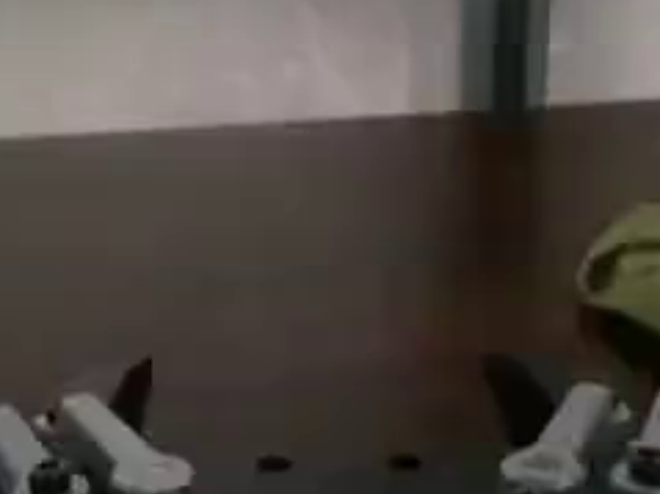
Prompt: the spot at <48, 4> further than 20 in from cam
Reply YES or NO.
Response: YES

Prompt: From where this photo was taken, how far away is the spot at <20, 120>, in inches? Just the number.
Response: 38.1

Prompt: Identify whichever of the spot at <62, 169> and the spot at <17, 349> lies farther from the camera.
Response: spot at <62, 169>

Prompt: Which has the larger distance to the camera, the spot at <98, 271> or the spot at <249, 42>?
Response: spot at <249, 42>

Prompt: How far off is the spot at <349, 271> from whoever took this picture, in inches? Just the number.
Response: 21.8

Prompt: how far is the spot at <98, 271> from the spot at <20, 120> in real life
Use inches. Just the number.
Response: 18.5

